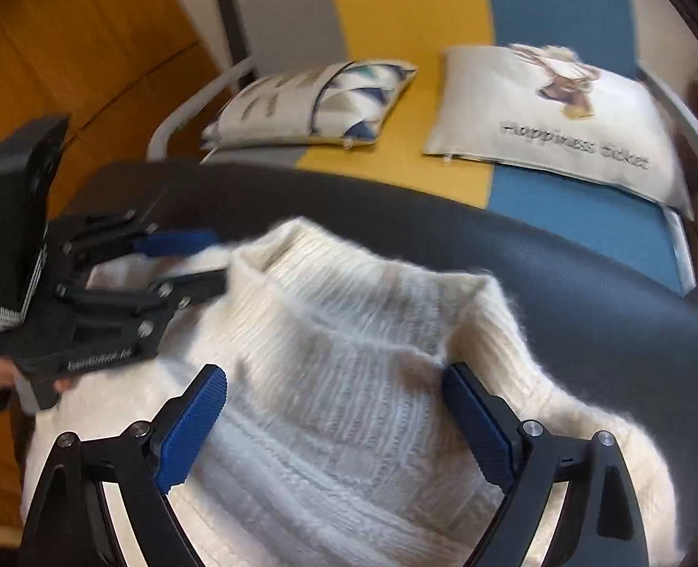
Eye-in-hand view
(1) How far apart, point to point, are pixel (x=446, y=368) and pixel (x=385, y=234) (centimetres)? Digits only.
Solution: 8.9
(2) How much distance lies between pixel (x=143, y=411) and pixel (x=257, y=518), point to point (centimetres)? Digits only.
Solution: 9.1
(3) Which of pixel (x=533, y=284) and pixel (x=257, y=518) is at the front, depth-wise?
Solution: pixel (x=257, y=518)
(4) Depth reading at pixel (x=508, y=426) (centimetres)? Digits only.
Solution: 7.1
